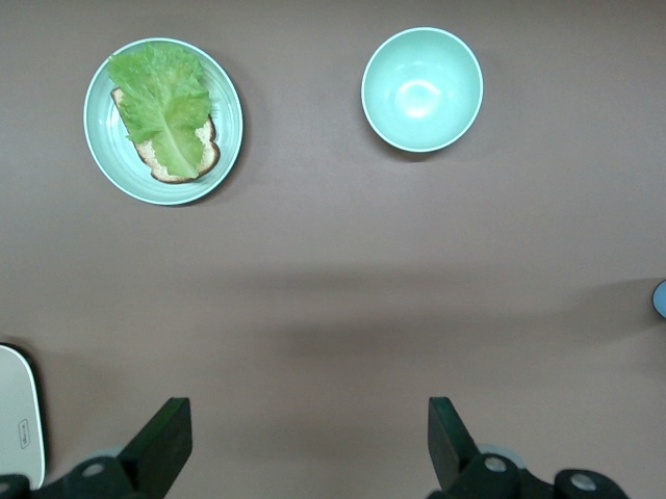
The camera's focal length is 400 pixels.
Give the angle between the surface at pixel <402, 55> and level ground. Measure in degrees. 48
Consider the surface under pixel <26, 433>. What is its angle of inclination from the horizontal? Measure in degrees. 75
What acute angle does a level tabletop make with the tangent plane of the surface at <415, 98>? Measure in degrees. 5
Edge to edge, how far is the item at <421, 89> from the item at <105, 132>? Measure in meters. 0.148
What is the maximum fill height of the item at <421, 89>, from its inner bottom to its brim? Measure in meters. 0.043
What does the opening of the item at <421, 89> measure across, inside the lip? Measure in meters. 0.125
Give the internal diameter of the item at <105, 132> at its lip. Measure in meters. 0.192
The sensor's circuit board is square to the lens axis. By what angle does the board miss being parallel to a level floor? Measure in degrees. 8
